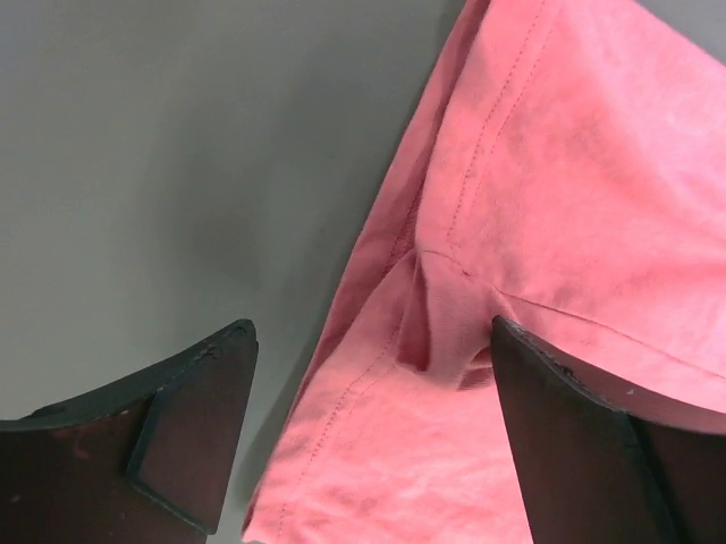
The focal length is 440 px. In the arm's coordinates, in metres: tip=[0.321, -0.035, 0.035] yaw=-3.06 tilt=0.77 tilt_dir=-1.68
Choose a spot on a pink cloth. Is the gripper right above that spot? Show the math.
Pink cloth: pixel (553, 195)
Going straight down, the gripper lands at: (368, 325)
Offset right in the image: about 0.073 m
Offset up in the image: about 0.045 m
Image right, in the arm's axes = (cos(yaw), sin(yaw)) = (cos(-3.06), sin(-3.06)) = (-0.997, -0.082)
Image up, in the arm's axes = (-sin(yaw), cos(yaw)) = (0.082, -0.997)
Move = offset right * image right + offset up * image up = 0.073 * (-0.997, -0.082) + 0.045 * (0.082, -0.997) = (-0.069, -0.051) m
New position = tip + move = (0.321, -0.035) + (-0.069, -0.051) = (0.252, -0.086) m
Length of the move = sqrt((-0.069)^2 + (-0.051)^2) = 0.086 m
Lined up (within 0.02 m)? 0.086 >= 0.02, so no
